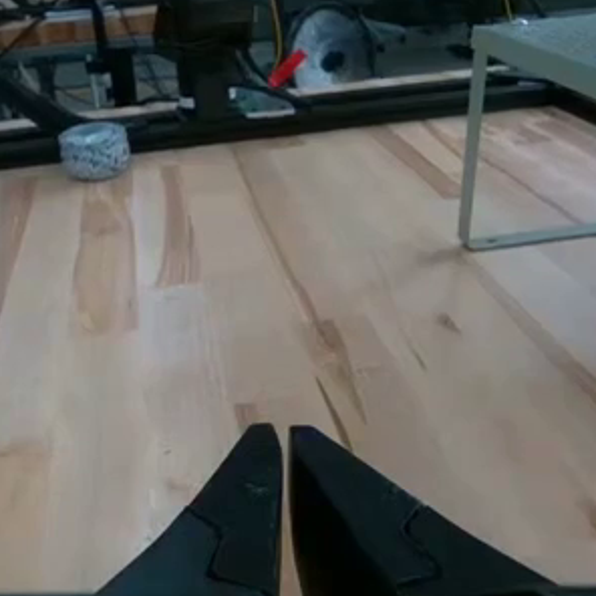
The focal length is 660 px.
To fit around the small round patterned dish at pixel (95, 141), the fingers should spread 59 millimeters.
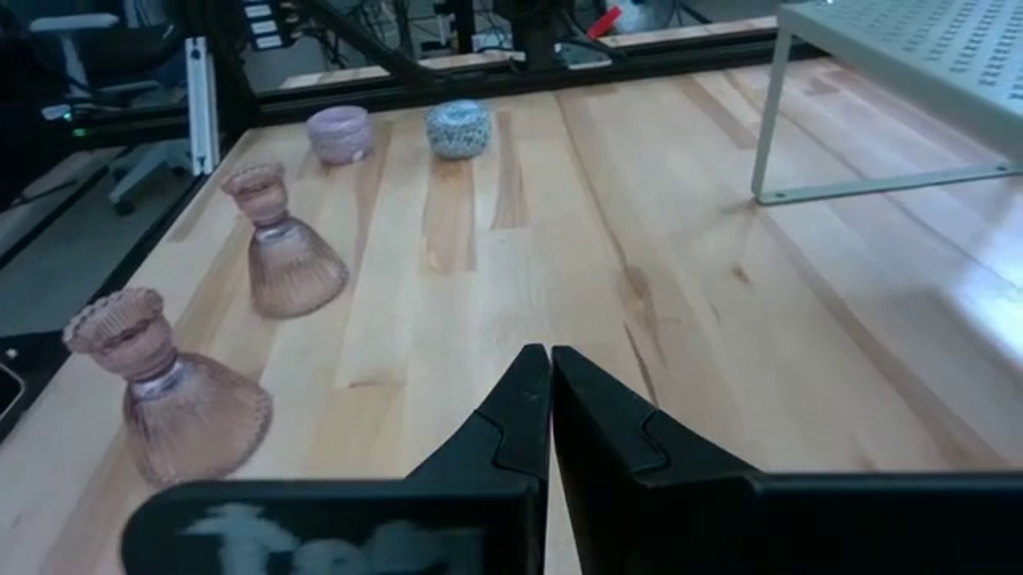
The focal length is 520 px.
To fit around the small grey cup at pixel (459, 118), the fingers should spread 59 millimeters.
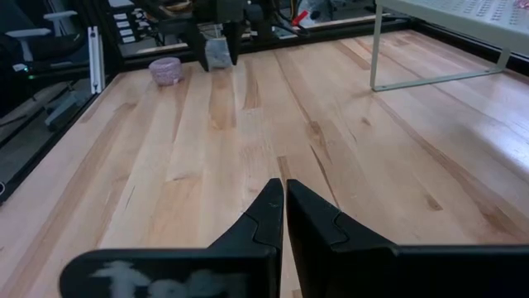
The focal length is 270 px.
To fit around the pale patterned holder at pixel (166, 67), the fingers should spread 58 millimeters.
